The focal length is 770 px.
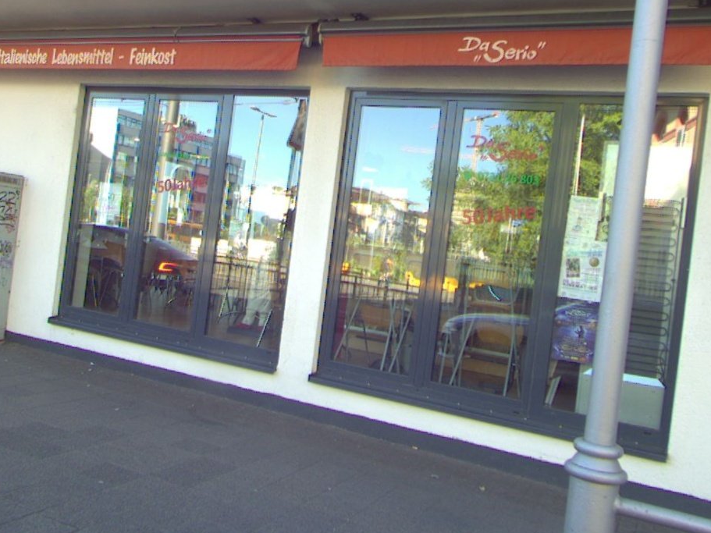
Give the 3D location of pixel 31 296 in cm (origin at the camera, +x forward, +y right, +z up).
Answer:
(777, -340, -30)

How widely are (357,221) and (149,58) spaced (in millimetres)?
2358

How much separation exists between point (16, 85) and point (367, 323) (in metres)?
4.55

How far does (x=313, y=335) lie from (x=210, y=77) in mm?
2482

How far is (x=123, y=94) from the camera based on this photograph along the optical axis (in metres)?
7.43

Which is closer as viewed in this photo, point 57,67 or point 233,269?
point 57,67

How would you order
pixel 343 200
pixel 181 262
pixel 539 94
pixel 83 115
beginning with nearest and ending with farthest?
pixel 539 94, pixel 343 200, pixel 83 115, pixel 181 262

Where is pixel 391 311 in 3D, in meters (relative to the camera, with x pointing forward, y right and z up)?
(6.86, 0.30, -0.38)

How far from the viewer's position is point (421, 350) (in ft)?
20.2

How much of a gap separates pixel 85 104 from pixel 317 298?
3308 mm

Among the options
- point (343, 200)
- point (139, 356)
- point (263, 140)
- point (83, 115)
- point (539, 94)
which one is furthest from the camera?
point (263, 140)

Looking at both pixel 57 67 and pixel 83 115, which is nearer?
pixel 57 67

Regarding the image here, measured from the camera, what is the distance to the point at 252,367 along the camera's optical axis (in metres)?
6.57

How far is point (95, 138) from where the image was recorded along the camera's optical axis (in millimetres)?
7877

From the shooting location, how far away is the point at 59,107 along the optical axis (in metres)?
7.70

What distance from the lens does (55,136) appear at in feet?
25.3

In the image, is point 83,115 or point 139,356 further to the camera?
point 83,115

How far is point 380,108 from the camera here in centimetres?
646

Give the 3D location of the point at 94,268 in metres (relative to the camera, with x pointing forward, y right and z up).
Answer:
(8.94, -3.13, -0.03)

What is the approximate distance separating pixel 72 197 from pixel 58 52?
1408 mm

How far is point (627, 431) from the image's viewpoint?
5562 millimetres

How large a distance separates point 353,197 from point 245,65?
142cm

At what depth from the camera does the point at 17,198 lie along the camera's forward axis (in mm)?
7776
